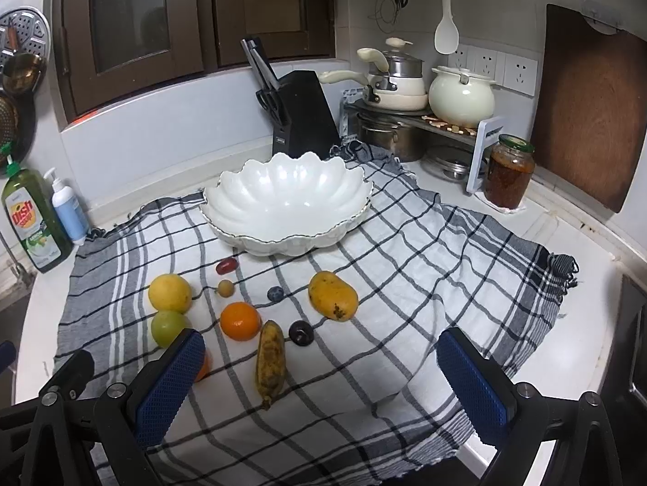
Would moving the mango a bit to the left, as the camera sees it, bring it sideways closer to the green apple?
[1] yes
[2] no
1
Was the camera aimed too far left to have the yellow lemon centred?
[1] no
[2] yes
1
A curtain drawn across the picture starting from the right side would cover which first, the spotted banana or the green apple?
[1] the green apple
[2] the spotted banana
2
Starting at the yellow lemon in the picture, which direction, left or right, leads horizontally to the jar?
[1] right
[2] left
1
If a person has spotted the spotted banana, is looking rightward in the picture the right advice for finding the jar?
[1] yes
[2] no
1
